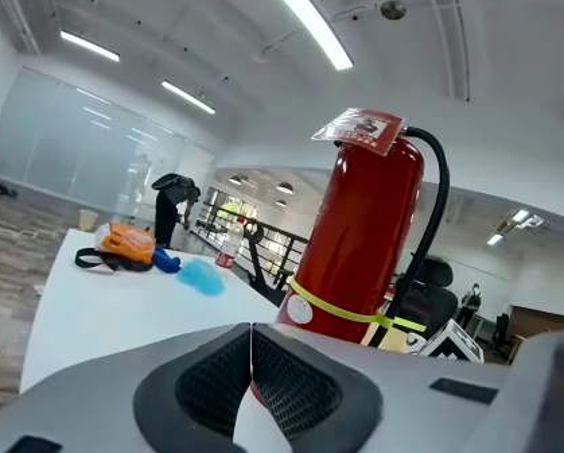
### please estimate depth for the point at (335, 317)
Roughly 9.3in

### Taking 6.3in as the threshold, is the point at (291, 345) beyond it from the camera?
No

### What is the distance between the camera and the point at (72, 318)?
Roughly 7.7in

